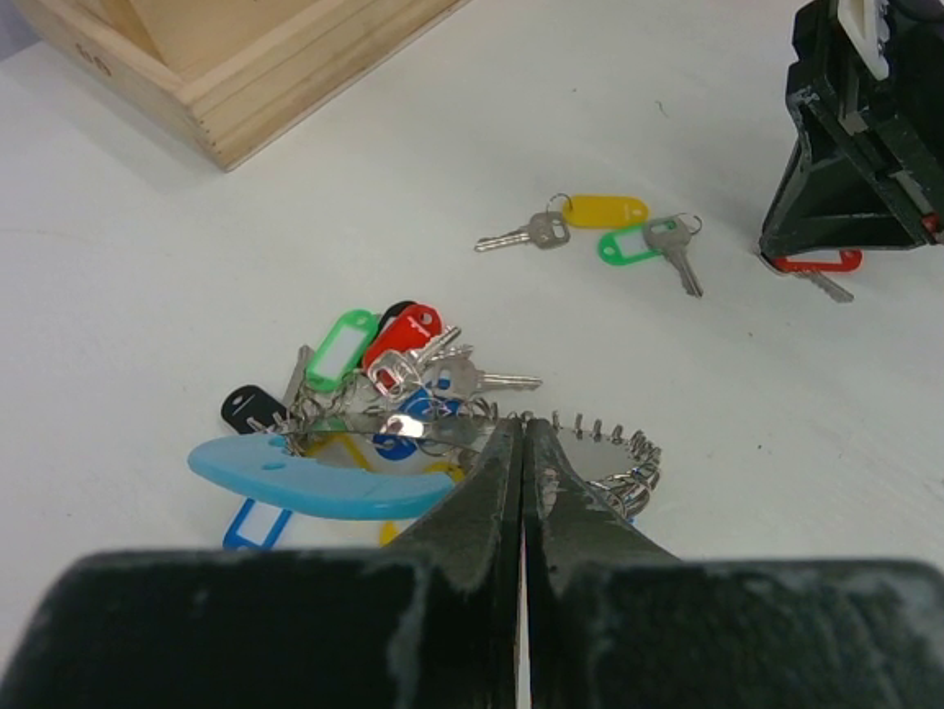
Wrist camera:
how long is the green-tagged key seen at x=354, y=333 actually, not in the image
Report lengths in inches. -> About 1.9 in.
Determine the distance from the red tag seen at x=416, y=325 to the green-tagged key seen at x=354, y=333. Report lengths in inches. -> About 1.3 in.
